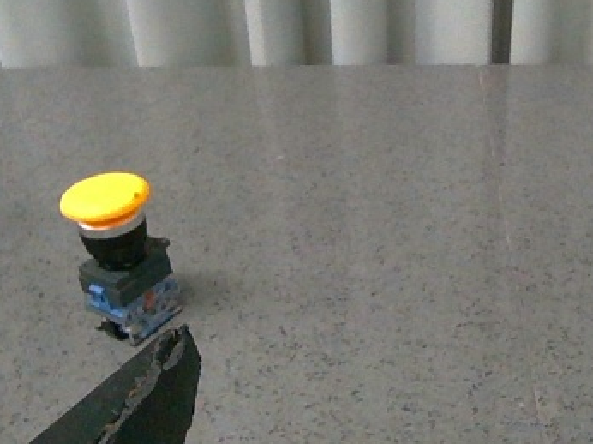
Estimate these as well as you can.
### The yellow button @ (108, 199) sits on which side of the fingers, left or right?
left

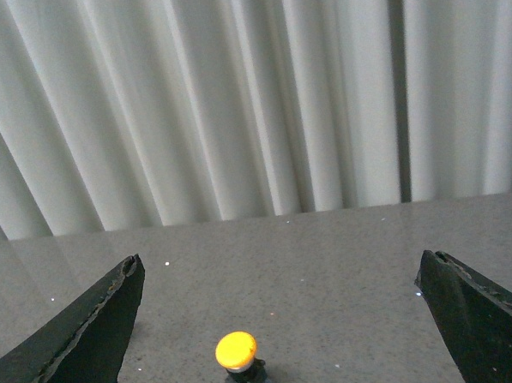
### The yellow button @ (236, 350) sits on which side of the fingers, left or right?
left

